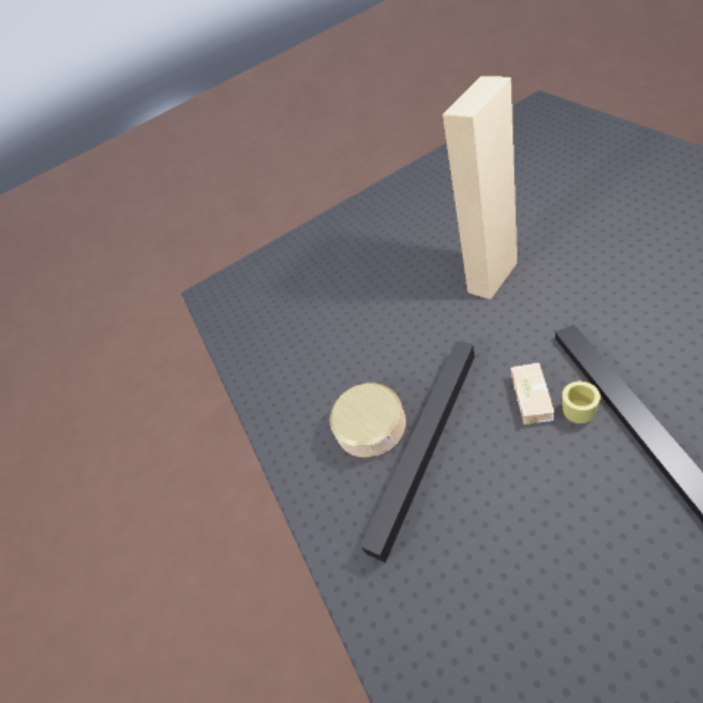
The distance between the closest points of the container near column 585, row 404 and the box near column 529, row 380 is 1.1 cm.
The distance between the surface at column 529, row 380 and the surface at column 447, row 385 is 9.1 cm.
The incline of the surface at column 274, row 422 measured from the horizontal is 0°.
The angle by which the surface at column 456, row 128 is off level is 90°.
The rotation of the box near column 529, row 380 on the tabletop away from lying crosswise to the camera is 90°.
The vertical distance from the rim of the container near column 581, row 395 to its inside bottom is 2.7 cm.
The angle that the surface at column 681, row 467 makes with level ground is 0°.
